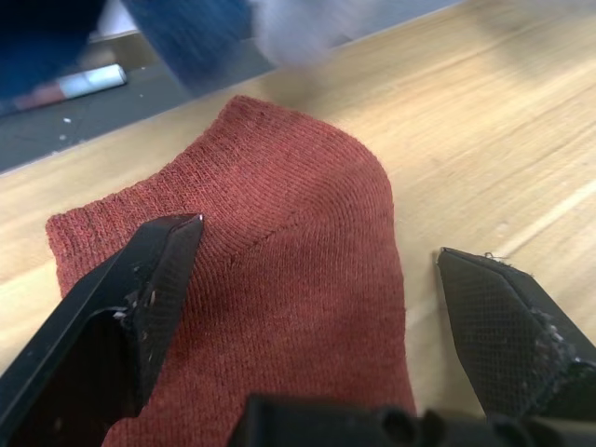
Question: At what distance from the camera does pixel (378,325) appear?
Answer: approx. 94mm

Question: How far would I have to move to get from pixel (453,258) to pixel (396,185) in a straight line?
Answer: approx. 39mm

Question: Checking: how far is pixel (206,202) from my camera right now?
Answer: approx. 108mm

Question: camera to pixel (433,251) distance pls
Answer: approx. 114mm

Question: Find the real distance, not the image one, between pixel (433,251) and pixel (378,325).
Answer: approx. 33mm

